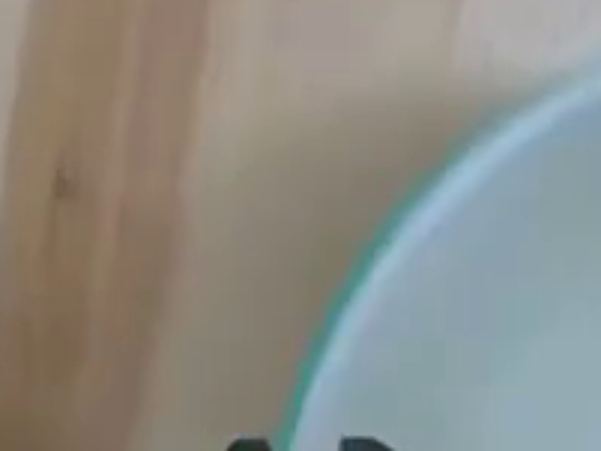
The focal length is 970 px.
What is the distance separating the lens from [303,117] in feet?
0.694

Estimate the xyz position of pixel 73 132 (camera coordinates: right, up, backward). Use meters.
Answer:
(-0.049, 0.020, -0.208)

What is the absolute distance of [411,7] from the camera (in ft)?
0.695

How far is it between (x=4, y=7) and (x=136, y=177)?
0.045m

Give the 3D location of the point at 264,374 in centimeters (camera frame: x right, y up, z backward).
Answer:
(-0.8, -3.3, -21.4)

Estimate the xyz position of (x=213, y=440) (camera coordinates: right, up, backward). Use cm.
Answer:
(-2.0, -4.8, -21.4)

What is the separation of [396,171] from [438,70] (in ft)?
0.075

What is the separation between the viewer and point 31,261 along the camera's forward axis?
0.683ft

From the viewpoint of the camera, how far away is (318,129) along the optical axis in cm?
21.2

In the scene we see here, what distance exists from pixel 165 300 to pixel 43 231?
0.031 meters

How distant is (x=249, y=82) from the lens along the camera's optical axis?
0.210 meters

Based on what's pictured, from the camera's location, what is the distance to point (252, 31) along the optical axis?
0.688ft

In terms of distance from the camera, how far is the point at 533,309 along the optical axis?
7.19 inches

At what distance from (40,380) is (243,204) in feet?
0.195

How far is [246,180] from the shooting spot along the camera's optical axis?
0.693 ft

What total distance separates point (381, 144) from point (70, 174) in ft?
0.220

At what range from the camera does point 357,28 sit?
0.693 ft
